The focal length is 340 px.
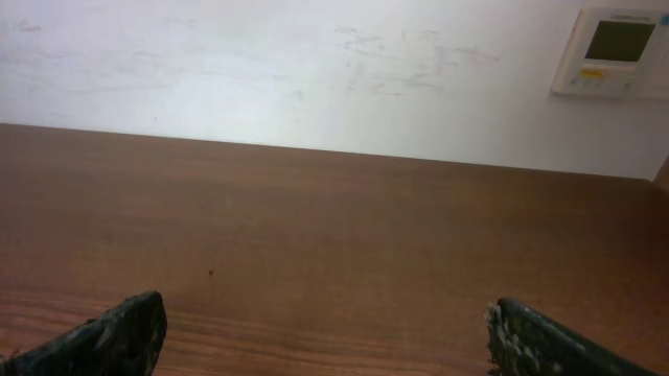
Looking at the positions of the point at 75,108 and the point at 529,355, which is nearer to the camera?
the point at 529,355

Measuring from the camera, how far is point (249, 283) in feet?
1.092

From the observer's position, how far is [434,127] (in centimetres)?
60.2

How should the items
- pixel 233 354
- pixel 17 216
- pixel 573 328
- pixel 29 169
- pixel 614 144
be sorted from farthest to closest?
pixel 614 144
pixel 29 169
pixel 17 216
pixel 573 328
pixel 233 354

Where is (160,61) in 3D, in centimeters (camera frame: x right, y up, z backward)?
(-29.1, 21.5, -57.4)

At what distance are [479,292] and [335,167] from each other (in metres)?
0.307

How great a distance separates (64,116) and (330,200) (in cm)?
54.6

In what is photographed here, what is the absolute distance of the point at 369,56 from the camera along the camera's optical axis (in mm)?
551

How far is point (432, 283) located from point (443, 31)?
391 mm

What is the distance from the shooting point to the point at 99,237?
37.7 centimetres

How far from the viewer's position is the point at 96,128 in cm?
64.2

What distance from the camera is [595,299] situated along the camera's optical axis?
1.134 feet

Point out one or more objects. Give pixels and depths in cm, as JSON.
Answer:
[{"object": "wall panel", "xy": [612, 52], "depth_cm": 51.2}]

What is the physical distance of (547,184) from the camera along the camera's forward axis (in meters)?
0.577

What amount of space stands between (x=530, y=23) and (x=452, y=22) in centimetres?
11.8

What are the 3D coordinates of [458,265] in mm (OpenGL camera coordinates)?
(142, -88, -378)

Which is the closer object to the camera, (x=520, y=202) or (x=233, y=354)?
(x=233, y=354)

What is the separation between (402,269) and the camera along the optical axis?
0.365 m
